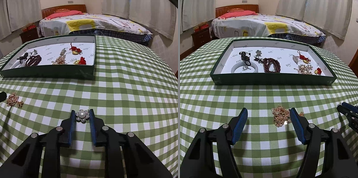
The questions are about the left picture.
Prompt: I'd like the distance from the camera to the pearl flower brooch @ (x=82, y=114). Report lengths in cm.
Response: 12

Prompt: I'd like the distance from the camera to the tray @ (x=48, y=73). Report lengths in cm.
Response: 17

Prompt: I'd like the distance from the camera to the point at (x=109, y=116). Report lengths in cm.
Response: 13

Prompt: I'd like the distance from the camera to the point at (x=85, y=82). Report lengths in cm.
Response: 17

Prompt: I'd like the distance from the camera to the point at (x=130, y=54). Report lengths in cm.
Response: 26

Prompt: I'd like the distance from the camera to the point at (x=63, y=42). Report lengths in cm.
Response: 30

